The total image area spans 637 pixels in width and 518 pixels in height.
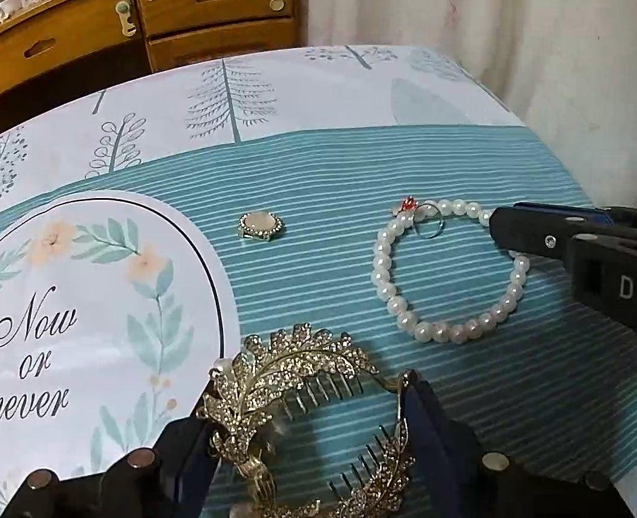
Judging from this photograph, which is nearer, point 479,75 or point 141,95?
point 141,95

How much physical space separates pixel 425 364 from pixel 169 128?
208mm

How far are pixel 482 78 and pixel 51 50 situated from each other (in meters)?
0.854

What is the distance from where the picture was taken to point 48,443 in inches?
4.06

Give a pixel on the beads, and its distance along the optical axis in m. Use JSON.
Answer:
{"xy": [424, 213], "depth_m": 0.175}

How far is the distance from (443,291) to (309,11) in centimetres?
69.8

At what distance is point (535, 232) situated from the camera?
5.04 inches

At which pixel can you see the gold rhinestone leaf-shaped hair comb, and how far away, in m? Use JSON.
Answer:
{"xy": [316, 440], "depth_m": 0.114}

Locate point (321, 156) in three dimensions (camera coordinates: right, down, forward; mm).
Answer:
(2, -57, 199)

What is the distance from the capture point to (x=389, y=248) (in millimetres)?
160

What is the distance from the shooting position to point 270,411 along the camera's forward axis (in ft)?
0.339

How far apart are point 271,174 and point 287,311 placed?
82mm

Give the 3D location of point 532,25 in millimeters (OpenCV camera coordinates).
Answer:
(192, -219, 241)

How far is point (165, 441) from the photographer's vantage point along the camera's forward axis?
8.1 cm

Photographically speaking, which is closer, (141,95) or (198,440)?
(198,440)

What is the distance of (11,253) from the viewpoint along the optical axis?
0.520ft

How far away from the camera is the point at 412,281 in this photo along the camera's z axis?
0.153m

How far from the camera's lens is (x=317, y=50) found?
298 mm
